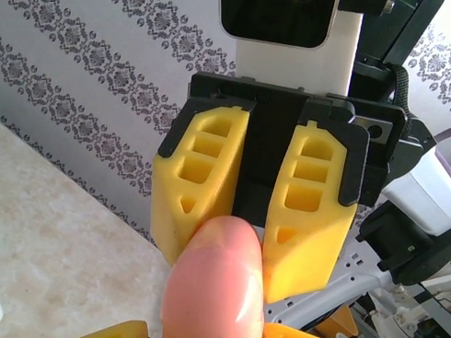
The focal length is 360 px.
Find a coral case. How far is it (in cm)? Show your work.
Pixel: (213, 324)
Endpoints: (162, 320), (263, 320)
Size in the image = 263 - 162 = 101 px
Real size: about 2.2 cm
Depth = focal length * real size / size in the image = 360 * 2.2 / 101 = 7.8 cm
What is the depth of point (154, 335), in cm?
58.2
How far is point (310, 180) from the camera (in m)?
0.12
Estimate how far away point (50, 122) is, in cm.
76.3
